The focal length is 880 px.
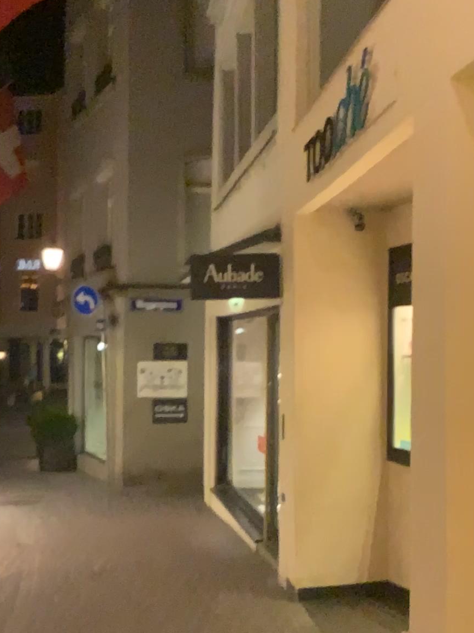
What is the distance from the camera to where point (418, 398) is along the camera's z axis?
3.39 metres

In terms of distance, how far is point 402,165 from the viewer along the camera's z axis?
13.5 ft

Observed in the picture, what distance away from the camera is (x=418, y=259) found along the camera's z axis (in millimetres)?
3380

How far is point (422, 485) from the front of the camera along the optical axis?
11.3ft

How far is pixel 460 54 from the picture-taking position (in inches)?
122

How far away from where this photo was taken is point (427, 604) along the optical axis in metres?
3.45
